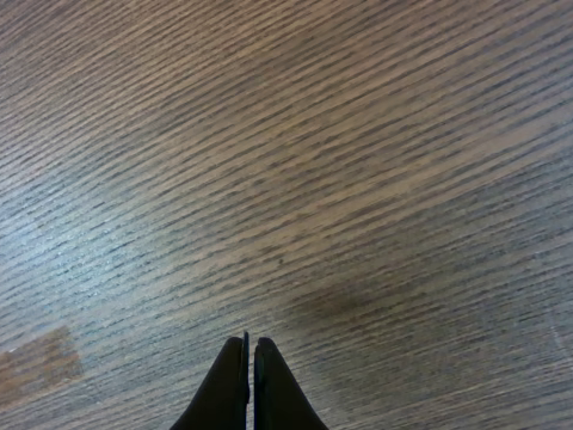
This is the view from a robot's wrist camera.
**Question:** I'd like to know the distance between pixel <104, 160> and pixel <340, 397>.
1) 2.1 inches
2) 4.0 inches
3) 1.1 inches
4) 0.6 inches
**Answer:** 2)

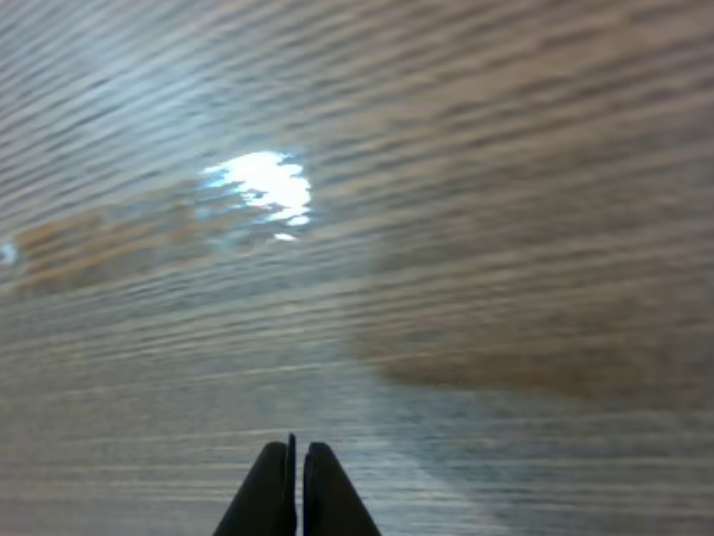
**Question:** I'd like to know the distance between pixel <72, 280> and pixel <479, 121>.
1) 1.1 inches
2) 4.0 inches
3) 0.6 inches
4) 2.1 inches
**Answer:** 2)

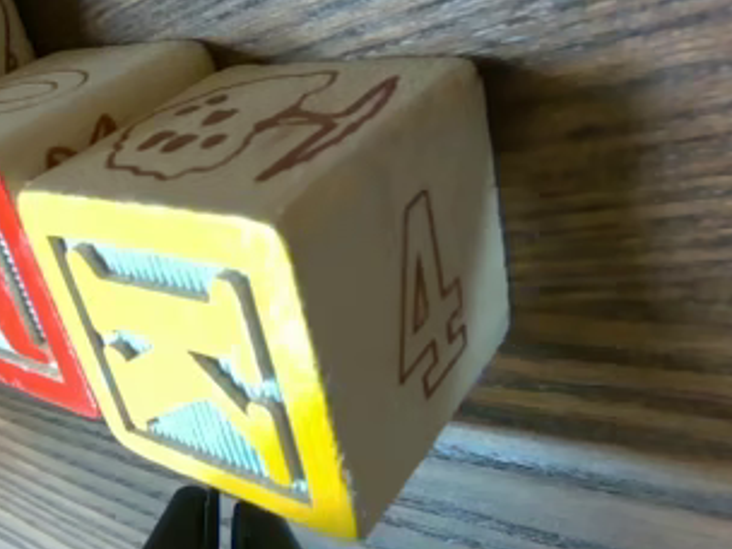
**Question:** I'd like to know the distance between pixel <617, 294> and pixel <95, 85>.
1) 1.4 inches
2) 0.9 inches
3) 0.6 inches
4) 2.1 inches
**Answer:** 4)

